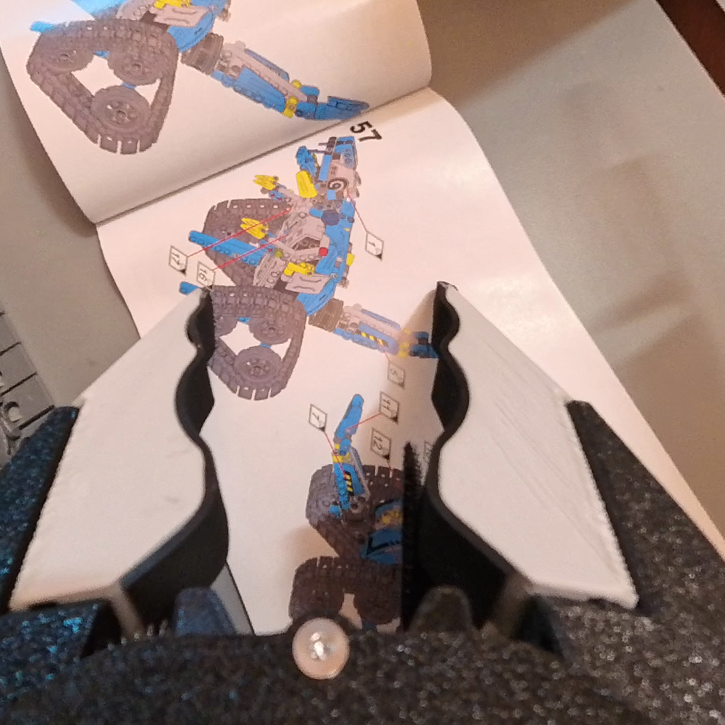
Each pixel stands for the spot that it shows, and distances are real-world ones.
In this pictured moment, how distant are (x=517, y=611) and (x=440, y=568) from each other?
14mm

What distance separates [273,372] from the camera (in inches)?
5.56

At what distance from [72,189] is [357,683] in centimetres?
15.6

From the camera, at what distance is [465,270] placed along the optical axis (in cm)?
15.5

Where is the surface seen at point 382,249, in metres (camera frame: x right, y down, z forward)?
(0.005, -0.037, 0.152)

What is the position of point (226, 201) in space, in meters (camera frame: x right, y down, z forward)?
(-0.046, -0.054, 0.154)

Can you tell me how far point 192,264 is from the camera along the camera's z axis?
0.149 meters

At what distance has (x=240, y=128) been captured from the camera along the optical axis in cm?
15.0

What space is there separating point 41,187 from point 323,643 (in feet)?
0.575

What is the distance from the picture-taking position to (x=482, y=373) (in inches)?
3.97

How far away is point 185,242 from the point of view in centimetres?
15.0

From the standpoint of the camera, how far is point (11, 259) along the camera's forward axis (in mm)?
150

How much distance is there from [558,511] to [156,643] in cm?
5.6

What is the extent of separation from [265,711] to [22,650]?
0.099 ft

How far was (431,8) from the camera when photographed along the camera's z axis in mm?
180

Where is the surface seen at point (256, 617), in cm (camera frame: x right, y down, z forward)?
(-3.0, 6.9, 13.1)

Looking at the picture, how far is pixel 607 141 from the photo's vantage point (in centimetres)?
17.1
